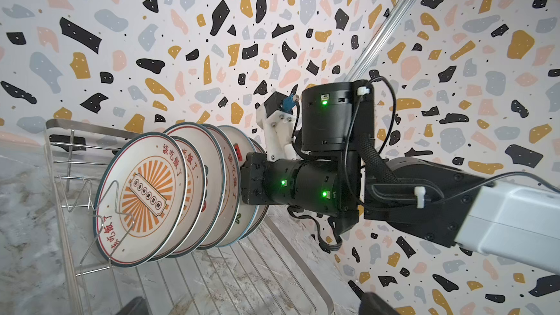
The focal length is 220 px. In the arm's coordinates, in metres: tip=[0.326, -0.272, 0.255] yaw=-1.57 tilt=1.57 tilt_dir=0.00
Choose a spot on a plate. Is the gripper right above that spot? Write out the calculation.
Plate: at (142, 187)
Where the gripper would land: below the image
Offset right in the image: about -0.109 m
Offset up in the image: about 0.216 m
Image right, in the arm's axes = (cos(yaw), sin(yaw)) = (cos(-1.57), sin(-1.57)) = (0.001, -1.000)
Image up, in the arm's axes = (-sin(yaw), cos(yaw)) = (1.000, 0.001)
Move = offset right * image right + offset up * image up = -0.109 * (0.001, -1.000) + 0.216 * (1.000, 0.001) = (0.216, 0.109) m
New position = tip + move = (0.326, -0.272) + (0.216, 0.109) = (0.542, -0.163) m
Length of the move = sqrt(0.216^2 + 0.109^2) = 0.242 m
Lined up (within 0.02 m)? 0.242 >= 0.02, so no
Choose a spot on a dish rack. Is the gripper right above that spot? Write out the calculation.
Dish rack: at (241, 306)
Where the gripper would land: below the image
Offset right in the image: about 0.116 m
Offset up in the image: about 0.185 m
Image right, in the arm's axes = (cos(yaw), sin(yaw)) = (cos(-1.57), sin(-1.57)) = (0.001, -1.000)
Image up, in the arm's axes = (-sin(yaw), cos(yaw)) = (1.000, 0.001)
Move = offset right * image right + offset up * image up = 0.116 * (0.001, -1.000) + 0.185 * (1.000, 0.001) = (0.185, -0.116) m
New position = tip + move = (0.326, -0.272) + (0.185, -0.116) = (0.511, -0.388) m
Length of the move = sqrt(0.185^2 + (-0.116)^2) = 0.218 m
Lined up (within 0.02 m)? 0.218 >= 0.02, so no
